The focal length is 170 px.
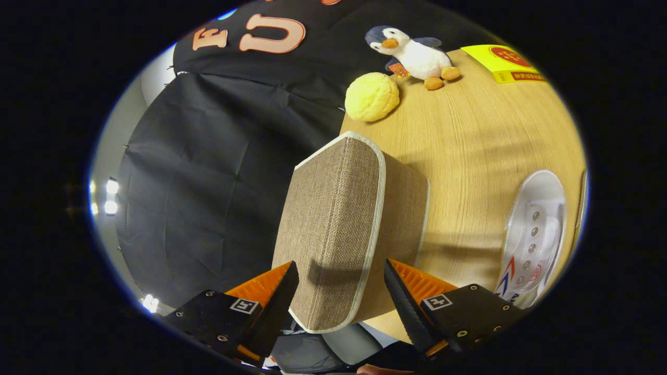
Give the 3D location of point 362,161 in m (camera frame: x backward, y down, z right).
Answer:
(-0.172, -0.039, 0.025)

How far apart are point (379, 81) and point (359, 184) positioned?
1.138 feet

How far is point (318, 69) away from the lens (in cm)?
62.8

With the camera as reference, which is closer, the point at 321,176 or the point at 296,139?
the point at 321,176

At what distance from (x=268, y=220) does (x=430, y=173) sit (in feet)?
2.730

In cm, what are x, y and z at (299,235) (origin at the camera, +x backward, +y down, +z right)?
(-20.8, 6.0, -5.0)

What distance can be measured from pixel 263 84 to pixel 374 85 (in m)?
0.780

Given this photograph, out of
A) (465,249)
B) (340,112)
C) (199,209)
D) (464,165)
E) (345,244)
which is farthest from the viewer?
(340,112)

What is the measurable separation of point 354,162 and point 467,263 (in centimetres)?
21.9

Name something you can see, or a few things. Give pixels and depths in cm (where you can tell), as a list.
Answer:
- round yellow bun-like toy [372,97]: 33.8 cm
- brown fabric storage box [401,208]: 21.0 cm
- flat yellow packet [503,64]
- black cloth wall [208,183]: 72.2 cm
- penguin plush [414,51]
- white lace-up shoe [534,239]

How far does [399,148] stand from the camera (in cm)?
34.7

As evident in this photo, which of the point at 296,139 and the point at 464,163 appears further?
the point at 296,139

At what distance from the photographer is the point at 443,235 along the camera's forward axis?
21.9 centimetres

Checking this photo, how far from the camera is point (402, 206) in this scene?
8.29 inches

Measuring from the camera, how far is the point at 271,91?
2.454 ft

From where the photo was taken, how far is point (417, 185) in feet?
0.777

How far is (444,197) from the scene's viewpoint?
0.773 feet

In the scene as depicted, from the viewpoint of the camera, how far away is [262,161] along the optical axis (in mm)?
844
